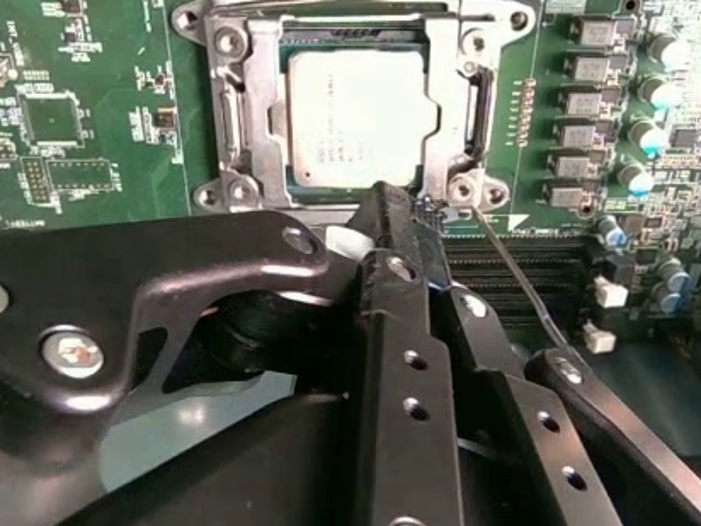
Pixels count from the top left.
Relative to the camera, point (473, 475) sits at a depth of nine centimetres.
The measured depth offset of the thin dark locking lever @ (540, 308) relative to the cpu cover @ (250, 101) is four centimetres.
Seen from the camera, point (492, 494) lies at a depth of eight centimetres.
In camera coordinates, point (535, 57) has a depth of twenty centimetres.
